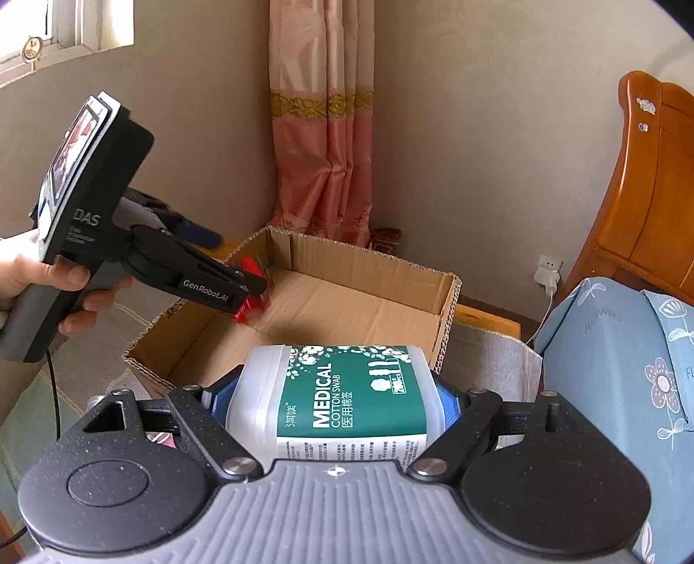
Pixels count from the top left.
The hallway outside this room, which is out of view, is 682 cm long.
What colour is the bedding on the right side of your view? Blue
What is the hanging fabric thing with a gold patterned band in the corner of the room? It is a curtain.
Nearer to camera: the surface at x=245, y=103, or the surface at x=201, y=352? Answer in JSON. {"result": "surface at x=201, y=352"}
From this vantage point, how far off is the white medical cotton swab container at x=338, y=399, in m? Answer in JSON. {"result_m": 0.10}
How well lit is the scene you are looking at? Brightly and evenly lit
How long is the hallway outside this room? The hallway is 682 cm long.
